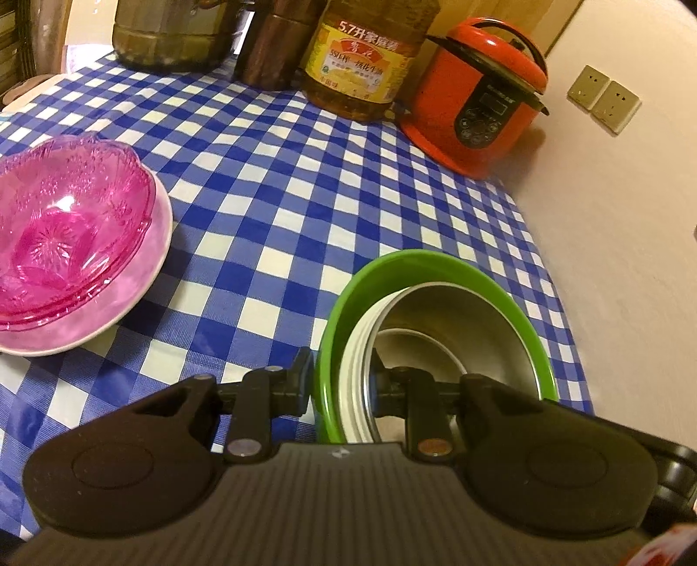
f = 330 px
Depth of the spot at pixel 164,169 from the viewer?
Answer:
Around 294 millimeters
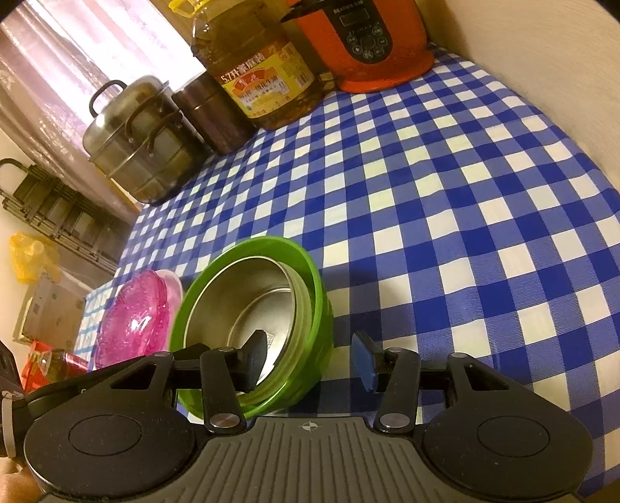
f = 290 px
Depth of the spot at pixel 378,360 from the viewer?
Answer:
Around 96 millimeters
